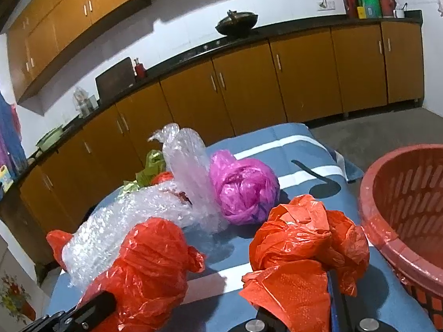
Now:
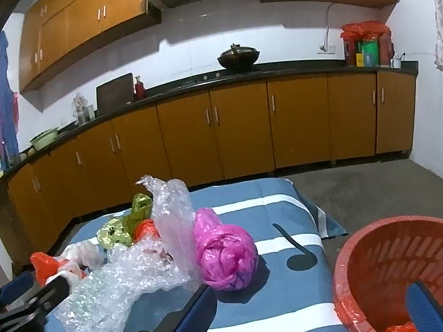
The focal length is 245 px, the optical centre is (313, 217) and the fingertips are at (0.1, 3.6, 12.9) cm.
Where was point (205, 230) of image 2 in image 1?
[223, 167]
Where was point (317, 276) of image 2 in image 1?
[341, 201]
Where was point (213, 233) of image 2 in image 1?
[231, 168]
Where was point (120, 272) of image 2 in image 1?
[135, 205]
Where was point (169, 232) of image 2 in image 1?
[182, 171]
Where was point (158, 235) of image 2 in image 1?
[173, 177]
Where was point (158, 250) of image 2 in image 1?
[174, 190]
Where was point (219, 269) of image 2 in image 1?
[239, 201]
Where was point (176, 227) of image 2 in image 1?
[191, 168]
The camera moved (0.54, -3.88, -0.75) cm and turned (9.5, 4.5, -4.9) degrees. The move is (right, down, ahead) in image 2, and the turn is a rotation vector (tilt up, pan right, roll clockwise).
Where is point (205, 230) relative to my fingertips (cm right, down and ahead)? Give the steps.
Match in image 1: (223, 167)
Lens distortion: too large to triangulate
Estimated depth ≈ 27.8 cm
Right of the camera ≈ -13.1 cm
Down from the camera ≈ 1.5 cm
Offset = (right, down, depth) - fingertips = (-13.1, 1.5, 27.8) - (0.1, 3.6, 12.9) = (-13.2, -2.1, 14.9) cm
Between the fingers? no
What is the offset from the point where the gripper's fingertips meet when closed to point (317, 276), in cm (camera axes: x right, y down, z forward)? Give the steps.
Match in image 1: (341, 201)
Lens distortion: small
Without the rotation = (341, 201) rotated by (-9.5, -4.5, 4.9) degrees = (321, 243)
Disparity in y = 243 - 276 = -33 px
Pixels from centre = 243 - 217 = 26 px
Depth = (focal length * move down - pixels from centre * move ahead) / disparity = (245 * (-3.88) - 26 * (-0.75)) / (-33) = (-950.6 - (-19.5)) / (-33) = -931.1 / (-33) = 28.2 cm
Right of the camera = (x - centre x) * depth / focal length = (317 - 313) * 28.2 / 245 = 0.5 cm
Down from the camera = (y - centre y) * depth / focal length = (276 - 217) * 28.2 / 245 = 6.8 cm
Offset = (right, down, depth) - fingertips = (0.5, 6.8, 28.2) - (0.1, 3.6, 12.9) = (0.4, 3.2, 15.3) cm
Between the fingers? no
